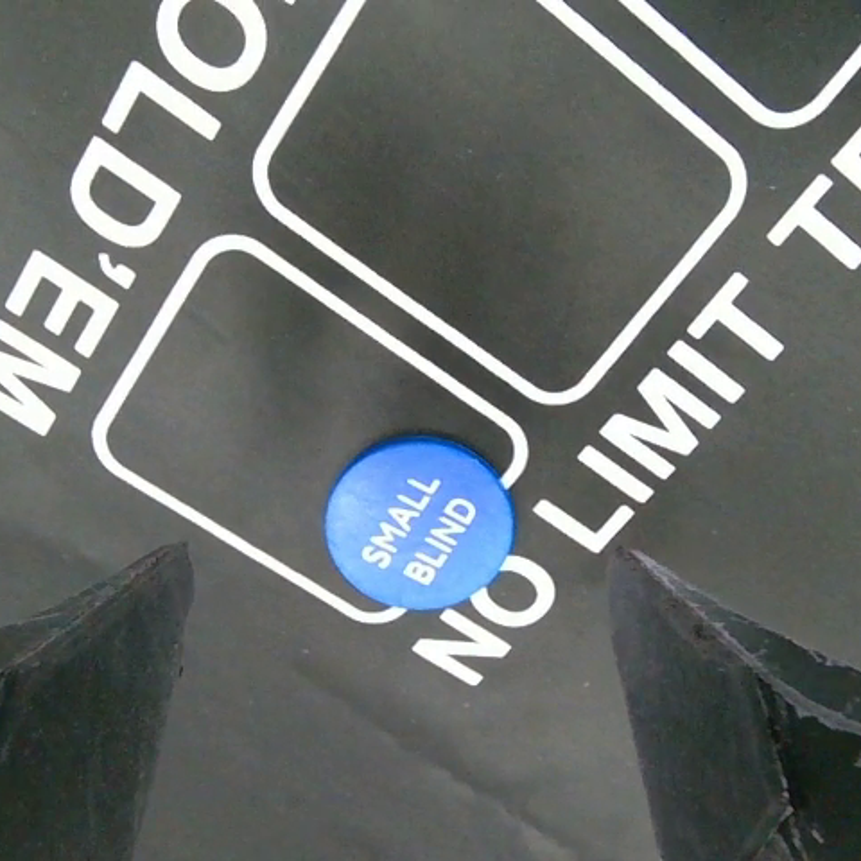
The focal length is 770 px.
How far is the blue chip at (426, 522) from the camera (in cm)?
19.7
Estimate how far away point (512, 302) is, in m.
0.18
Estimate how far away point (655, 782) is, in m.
0.12
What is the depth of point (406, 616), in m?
0.21
